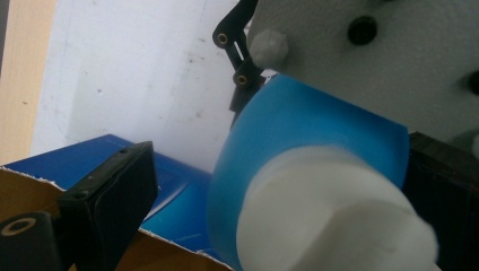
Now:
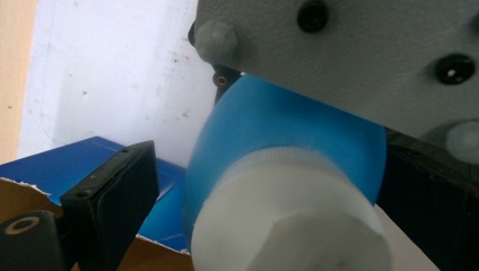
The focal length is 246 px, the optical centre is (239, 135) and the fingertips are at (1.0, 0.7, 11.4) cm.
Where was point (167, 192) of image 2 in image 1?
[181, 192]
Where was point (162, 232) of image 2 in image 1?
[177, 232]
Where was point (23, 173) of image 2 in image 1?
[40, 169]
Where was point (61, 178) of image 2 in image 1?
[77, 175]
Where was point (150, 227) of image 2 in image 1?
[165, 227]
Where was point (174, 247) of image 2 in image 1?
[189, 248]
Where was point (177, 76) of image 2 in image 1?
[192, 76]
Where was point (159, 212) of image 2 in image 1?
[174, 212]
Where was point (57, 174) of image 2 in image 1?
[73, 171]
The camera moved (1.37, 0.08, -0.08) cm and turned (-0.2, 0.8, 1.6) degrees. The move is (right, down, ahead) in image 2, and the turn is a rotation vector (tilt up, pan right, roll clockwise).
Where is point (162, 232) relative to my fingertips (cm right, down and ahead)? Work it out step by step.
In image 1: (177, 232)
Lens distortion: small
With the camera's turn undone = (177, 232) rotated by (0.2, -0.8, -1.6) degrees = (176, 233)
Disparity in x = 176 - 162 = 14 px
Pixels from centre = 176 - 239 = -63 px
Depth = (focal length * move right - pixels from centre * move ahead) / disparity = (246 * 1.37 - (-63) * (-0.08)) / 14 = (337.02 - 5.04) / 14 = 331.98 / 14 = 23.7 cm
Right of the camera = (x - centre x) * depth / focal length = (162 - 239) * 23.7 / 246 = -7.4 cm
Down from the camera = (y - centre y) * depth / focal length = (232 - 135) * 23.7 / 246 = 9.3 cm
From the fingertips = (right, down, depth) - fingertips = (-7.4, 9.3, 23.7) - (1.0, 0.7, 11.4) = (-8.4, 8.6, 12.3) cm
If I closed now, would that point be between the fingertips? no
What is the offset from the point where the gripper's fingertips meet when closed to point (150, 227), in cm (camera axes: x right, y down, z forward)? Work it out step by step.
In image 1: (165, 227)
Lens distortion: small
With the camera's turn undone = (165, 227) rotated by (0.2, -0.8, -1.6) degrees = (164, 228)
Disparity in x = 164 - 150 = 14 px
Pixels from centre = 164 - 239 = -75 px
Depth = (focal length * move right - pixels from centre * move ahead) / disparity = (246 * 1.37 - (-75) * (-0.08)) / 14 = (337.02 - 6) / 14 = 331.02 / 14 = 23.6 cm
Right of the camera = (x - centre x) * depth / focal length = (150 - 239) * 23.6 / 246 = -8.5 cm
Down from the camera = (y - centre y) * depth / focal length = (227 - 135) * 23.6 / 246 = 8.8 cm
From the fingertips = (right, down, depth) - fingertips = (-8.5, 8.8, 23.6) - (1.0, 0.7, 11.4) = (-9.5, 8.1, 12.2) cm
If I closed now, would that point be between the fingertips? no
